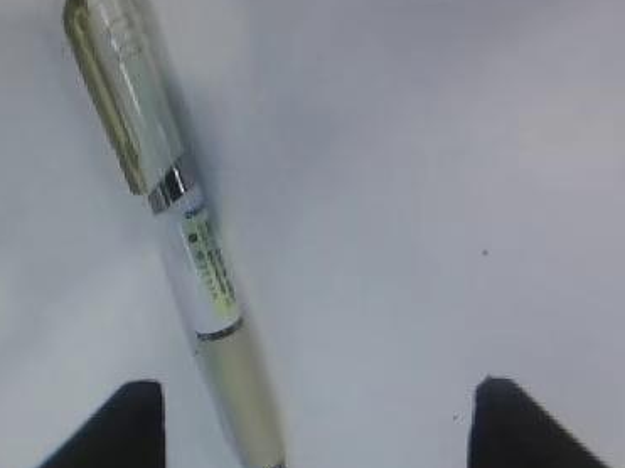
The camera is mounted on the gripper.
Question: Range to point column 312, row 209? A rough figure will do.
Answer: 193 mm.

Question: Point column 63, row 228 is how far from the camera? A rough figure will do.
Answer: 186 mm.

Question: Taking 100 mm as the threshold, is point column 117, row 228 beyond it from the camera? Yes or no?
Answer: Yes.

